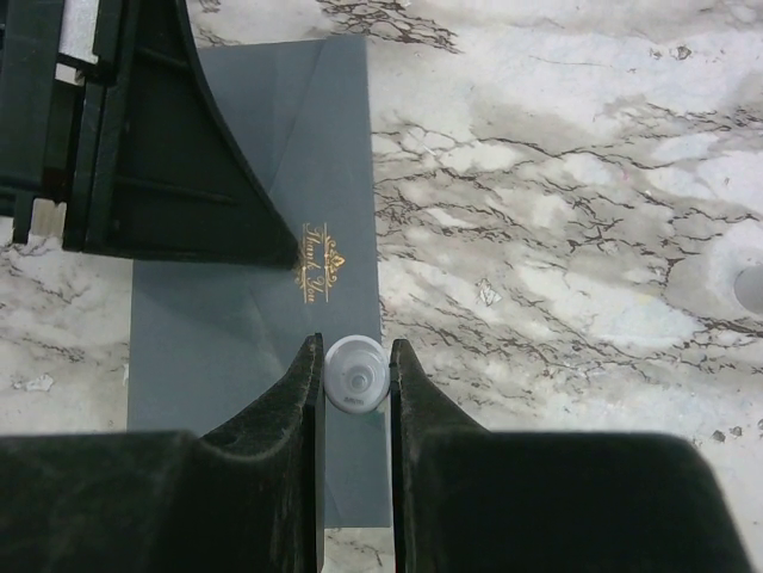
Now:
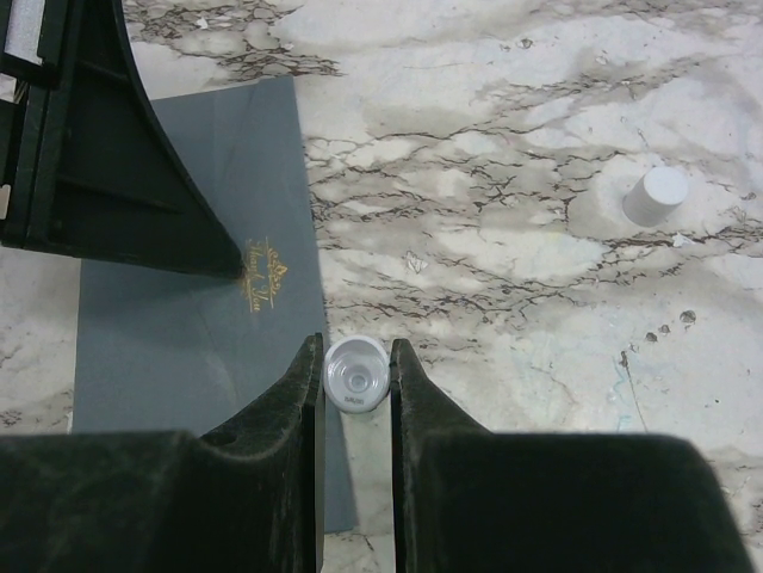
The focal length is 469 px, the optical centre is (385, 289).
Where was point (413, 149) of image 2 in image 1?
[516, 162]
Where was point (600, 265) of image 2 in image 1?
[687, 344]
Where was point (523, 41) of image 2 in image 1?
[680, 49]
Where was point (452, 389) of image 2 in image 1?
hidden
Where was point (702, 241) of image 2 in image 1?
out of view
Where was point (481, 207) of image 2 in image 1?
[574, 246]
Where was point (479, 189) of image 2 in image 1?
[578, 225]
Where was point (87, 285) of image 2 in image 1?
hidden
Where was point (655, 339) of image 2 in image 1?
[722, 439]
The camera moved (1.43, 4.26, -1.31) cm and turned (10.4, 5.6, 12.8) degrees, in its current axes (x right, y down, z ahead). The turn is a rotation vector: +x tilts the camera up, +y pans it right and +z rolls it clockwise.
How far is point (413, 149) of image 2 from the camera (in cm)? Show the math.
In image 1: (516, 162)
Lens distortion: small
Without the rotation = (516, 162) rotated by (-10.4, -5.6, -12.8) degrees = (444, 232)
Disparity in y = 232 − 149 = 83 px
Pixels from centre = 232 − 289 = -57 px
Depth = (focal length × move down − pixels from centre × move ahead) / disparity = (469 × 4.26 − (-57) × (-1.31)) / 83 = (1997.94 − 74.67) / 83 = 1923.27 / 83 = 23.2 cm
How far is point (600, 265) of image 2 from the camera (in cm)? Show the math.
In image 1: (687, 344)
Lens distortion: small
Without the rotation = (687, 344) rotated by (-10.4, -5.6, -12.8) degrees = (646, 364)
Disparity in y = 364 − 265 = 99 px
Pixels from centre = 364 − 289 = 75 px
Depth = (focal length × move down − pixels from centre × move ahead) / disparity = (469 × 4.26 − 75 × (-1.31)) / 99 = (1997.94 − (-98.25)) / 99 = 2096.19 / 99 = 21.2 cm
